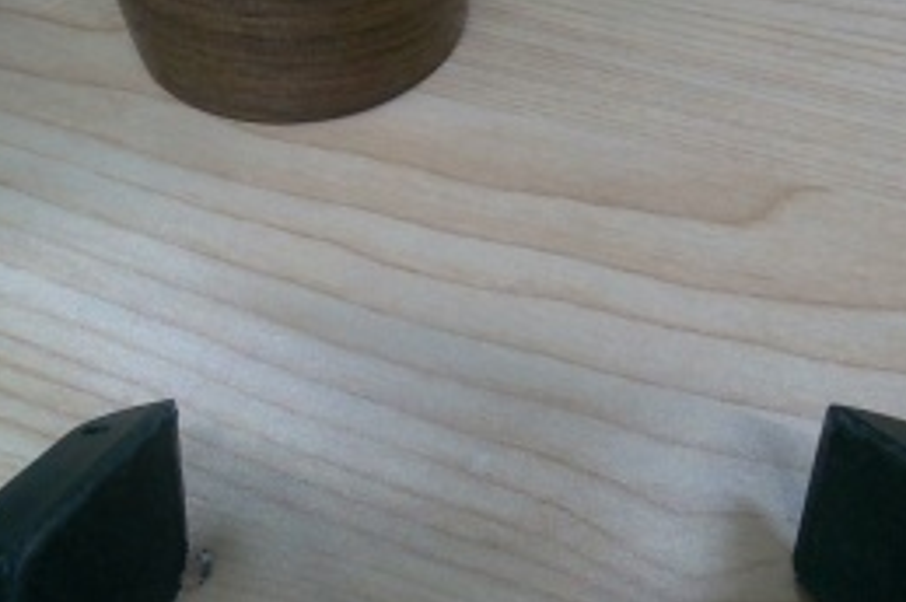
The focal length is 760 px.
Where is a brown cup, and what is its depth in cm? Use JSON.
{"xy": [278, 57], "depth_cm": 12.6}
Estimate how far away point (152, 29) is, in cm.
13.1
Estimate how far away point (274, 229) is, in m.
0.13
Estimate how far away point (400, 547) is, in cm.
10.3
